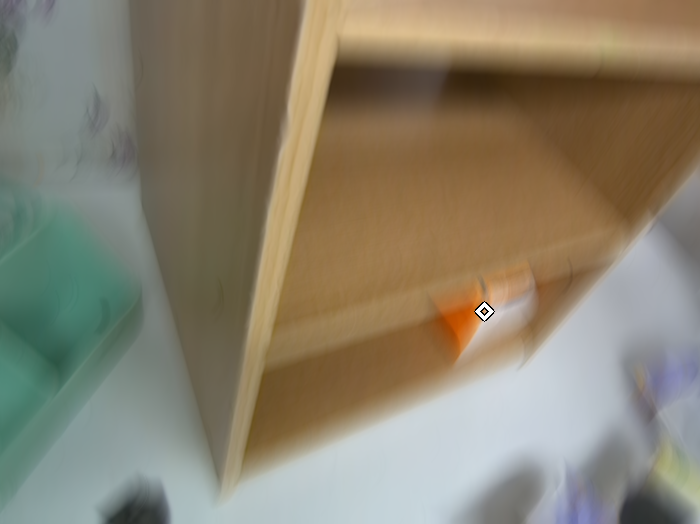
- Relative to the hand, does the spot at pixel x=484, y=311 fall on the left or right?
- Right.
